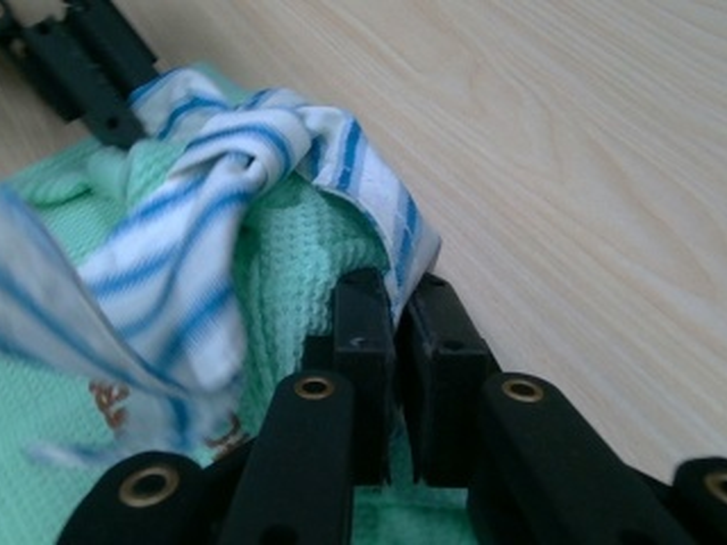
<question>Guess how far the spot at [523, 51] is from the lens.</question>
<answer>20.6cm</answer>
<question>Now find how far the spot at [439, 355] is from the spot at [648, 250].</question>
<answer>11.2cm</answer>
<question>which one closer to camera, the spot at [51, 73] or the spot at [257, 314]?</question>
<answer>the spot at [257, 314]</answer>
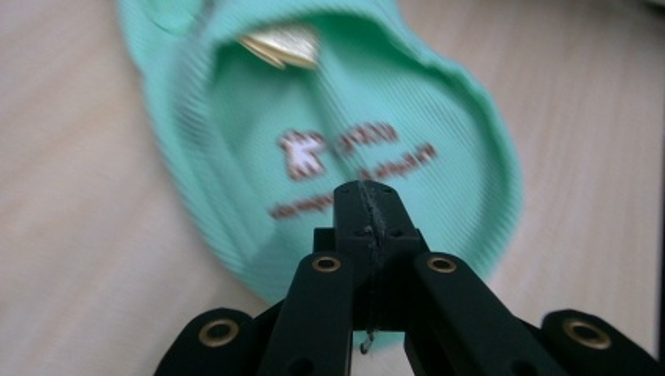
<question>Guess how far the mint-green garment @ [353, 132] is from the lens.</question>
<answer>16.1cm</answer>
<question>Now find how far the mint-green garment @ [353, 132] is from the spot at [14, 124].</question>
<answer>14.3cm</answer>
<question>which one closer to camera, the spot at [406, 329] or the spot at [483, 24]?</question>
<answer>the spot at [406, 329]</answer>
